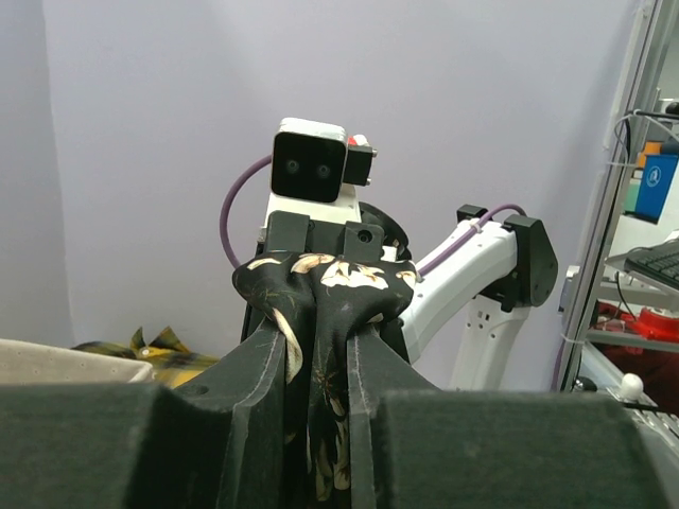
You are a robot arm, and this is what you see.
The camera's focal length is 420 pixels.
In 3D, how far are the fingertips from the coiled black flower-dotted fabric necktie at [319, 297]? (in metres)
Approximately 0.024 meters.

